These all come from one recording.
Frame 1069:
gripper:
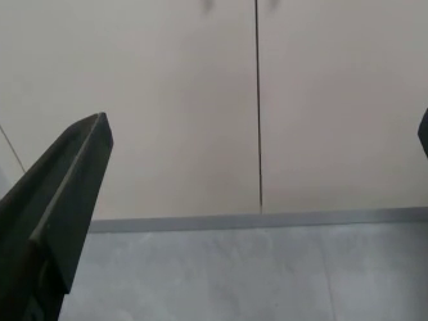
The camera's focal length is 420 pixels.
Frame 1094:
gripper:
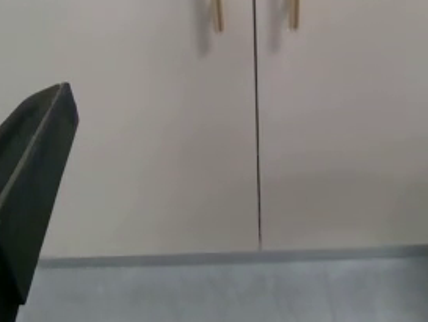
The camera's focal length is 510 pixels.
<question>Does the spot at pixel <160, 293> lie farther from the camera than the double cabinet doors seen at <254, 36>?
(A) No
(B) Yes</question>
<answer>(B) Yes</answer>
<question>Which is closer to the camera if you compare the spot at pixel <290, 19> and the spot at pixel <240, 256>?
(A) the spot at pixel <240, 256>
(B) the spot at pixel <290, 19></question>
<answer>(B) the spot at pixel <290, 19></answer>
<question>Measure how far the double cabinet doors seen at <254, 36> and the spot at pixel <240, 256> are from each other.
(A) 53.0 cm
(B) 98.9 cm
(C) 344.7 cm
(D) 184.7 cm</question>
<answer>(A) 53.0 cm</answer>
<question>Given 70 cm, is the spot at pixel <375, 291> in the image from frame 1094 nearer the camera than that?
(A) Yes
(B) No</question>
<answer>(B) No</answer>
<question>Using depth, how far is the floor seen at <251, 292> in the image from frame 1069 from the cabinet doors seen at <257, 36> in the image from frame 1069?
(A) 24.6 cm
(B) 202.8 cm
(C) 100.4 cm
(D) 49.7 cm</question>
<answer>(D) 49.7 cm</answer>
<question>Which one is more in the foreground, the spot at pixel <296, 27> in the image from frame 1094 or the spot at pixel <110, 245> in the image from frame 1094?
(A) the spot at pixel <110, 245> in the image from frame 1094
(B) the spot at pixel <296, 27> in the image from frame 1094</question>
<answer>(B) the spot at pixel <296, 27> in the image from frame 1094</answer>
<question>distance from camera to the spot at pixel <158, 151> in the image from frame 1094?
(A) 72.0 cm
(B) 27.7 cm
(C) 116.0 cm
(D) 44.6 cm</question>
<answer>(A) 72.0 cm</answer>
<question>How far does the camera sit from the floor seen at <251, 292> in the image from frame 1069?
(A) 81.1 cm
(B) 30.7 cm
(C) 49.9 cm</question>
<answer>(A) 81.1 cm</answer>
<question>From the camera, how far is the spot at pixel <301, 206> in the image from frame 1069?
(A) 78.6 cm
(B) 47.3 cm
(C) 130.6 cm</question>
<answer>(A) 78.6 cm</answer>
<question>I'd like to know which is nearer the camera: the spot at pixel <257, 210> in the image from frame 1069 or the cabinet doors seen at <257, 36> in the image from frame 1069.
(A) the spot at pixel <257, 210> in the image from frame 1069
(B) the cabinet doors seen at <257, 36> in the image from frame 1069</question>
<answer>(B) the cabinet doors seen at <257, 36> in the image from frame 1069</answer>
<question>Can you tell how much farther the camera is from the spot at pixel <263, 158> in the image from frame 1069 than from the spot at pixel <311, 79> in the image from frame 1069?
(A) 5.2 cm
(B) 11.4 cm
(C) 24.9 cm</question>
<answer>(B) 11.4 cm</answer>
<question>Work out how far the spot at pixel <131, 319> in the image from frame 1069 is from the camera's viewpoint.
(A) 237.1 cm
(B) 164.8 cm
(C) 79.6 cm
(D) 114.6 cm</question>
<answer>(C) 79.6 cm</answer>
